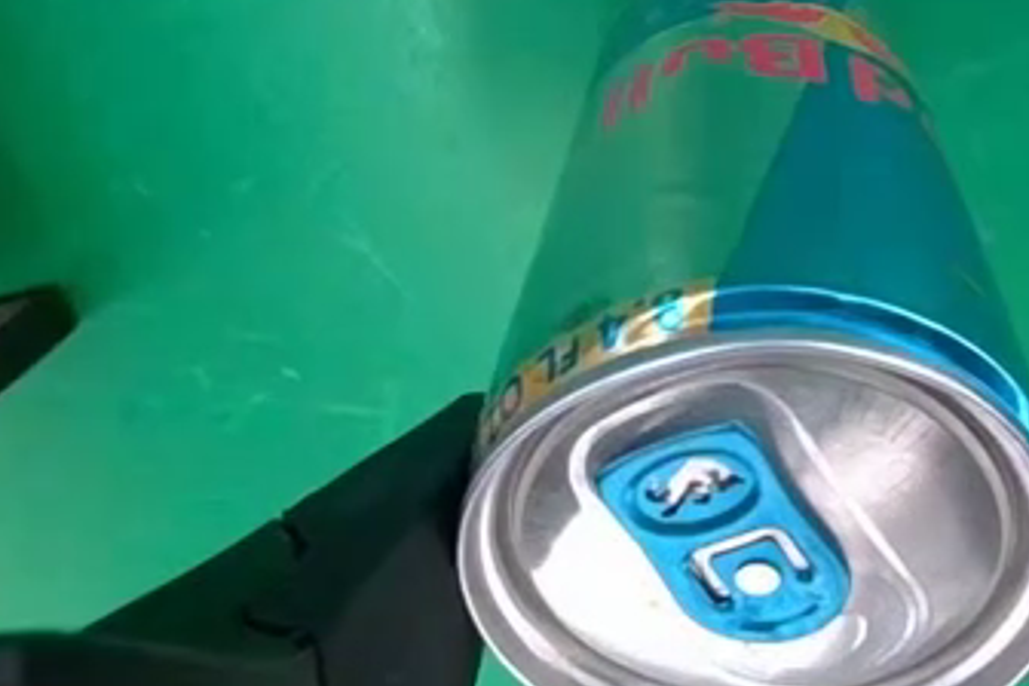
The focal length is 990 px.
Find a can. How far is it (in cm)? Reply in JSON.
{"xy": [764, 555], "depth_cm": 8.2}
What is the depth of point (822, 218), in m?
0.09
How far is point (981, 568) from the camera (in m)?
0.08
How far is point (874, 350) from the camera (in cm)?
7.4
